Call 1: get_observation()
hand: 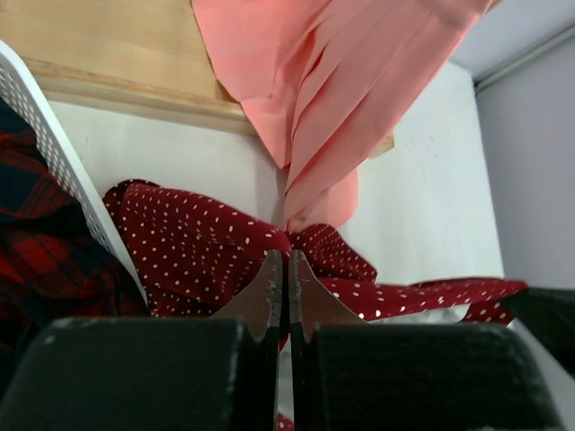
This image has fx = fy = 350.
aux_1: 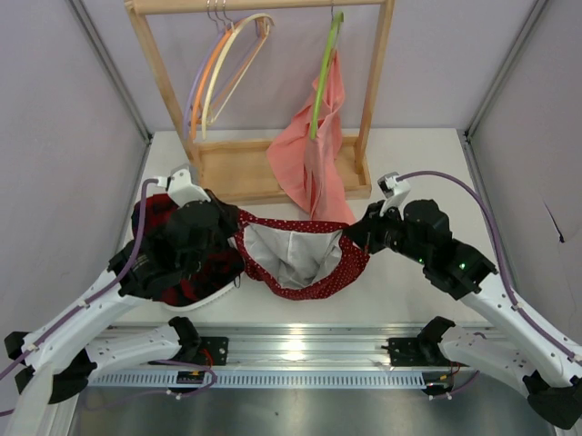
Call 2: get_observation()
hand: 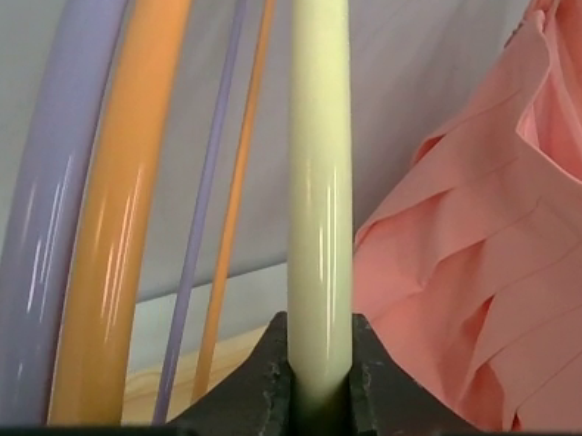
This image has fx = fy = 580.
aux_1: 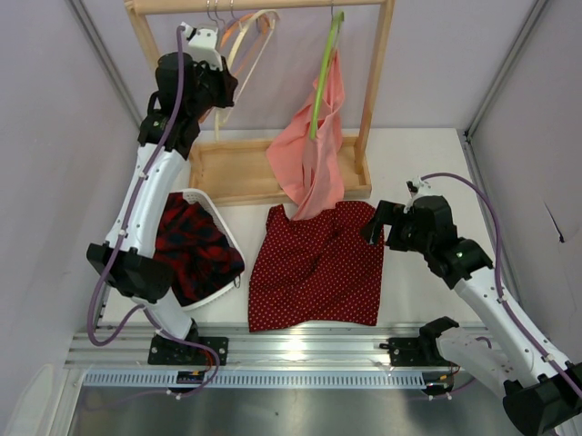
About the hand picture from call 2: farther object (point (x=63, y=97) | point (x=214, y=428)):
point (x=63, y=97)
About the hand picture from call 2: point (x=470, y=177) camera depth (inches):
17.9
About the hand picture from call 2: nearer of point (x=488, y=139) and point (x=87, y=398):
point (x=87, y=398)
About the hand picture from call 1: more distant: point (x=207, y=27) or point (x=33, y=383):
point (x=207, y=27)
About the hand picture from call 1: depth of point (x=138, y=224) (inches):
12.1
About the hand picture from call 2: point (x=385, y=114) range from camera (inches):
20.4
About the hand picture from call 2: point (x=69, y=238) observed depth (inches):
4.2
